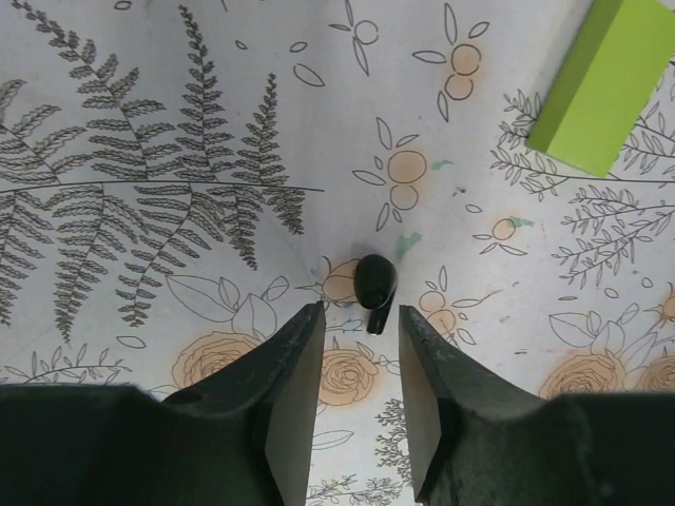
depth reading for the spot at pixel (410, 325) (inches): 5
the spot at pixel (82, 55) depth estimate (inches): 5
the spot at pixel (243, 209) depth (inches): 6
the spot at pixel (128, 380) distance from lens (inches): 6
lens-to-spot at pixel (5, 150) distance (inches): 5
